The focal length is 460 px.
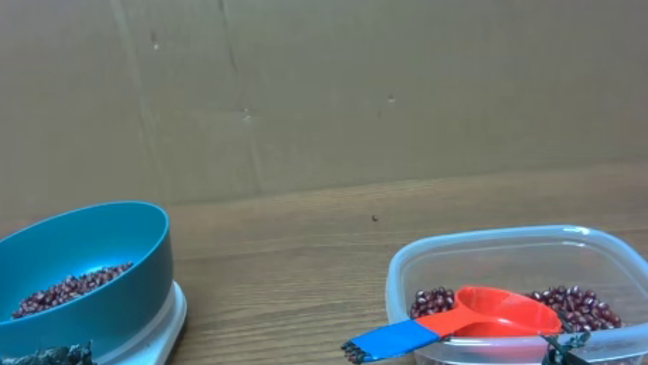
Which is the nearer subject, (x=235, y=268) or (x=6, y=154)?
(x=235, y=268)

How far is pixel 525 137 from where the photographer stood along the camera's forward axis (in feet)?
1.95

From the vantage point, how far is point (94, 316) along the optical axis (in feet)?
0.96

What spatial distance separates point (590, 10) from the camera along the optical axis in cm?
53.1

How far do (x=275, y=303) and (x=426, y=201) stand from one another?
0.24 m

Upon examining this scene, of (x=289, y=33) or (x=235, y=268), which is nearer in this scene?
(x=235, y=268)

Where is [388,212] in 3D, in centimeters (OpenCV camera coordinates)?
(7.7, 3.7, 54.9)

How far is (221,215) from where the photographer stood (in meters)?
0.61

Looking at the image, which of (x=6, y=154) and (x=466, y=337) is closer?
(x=466, y=337)

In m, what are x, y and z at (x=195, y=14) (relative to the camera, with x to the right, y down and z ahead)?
(-0.158, -0.207, 0.572)

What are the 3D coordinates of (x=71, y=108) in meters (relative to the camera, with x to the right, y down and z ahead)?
(-0.350, -0.103, 0.633)

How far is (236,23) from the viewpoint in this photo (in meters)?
0.57

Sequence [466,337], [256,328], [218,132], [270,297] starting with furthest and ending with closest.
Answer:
[218,132], [270,297], [256,328], [466,337]

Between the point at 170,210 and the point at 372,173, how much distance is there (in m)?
0.29

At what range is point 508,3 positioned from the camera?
53.6 centimetres

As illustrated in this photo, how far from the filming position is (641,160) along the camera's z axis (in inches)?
23.02

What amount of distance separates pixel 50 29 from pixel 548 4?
0.61 metres

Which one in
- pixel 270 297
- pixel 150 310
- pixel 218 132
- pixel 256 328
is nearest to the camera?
pixel 150 310

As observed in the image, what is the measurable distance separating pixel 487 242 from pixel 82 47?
0.56 metres

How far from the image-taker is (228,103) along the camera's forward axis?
0.61 m

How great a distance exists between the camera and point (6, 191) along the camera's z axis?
2.281 ft

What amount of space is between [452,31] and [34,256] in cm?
50.0

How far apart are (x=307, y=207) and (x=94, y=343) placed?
33.6 cm
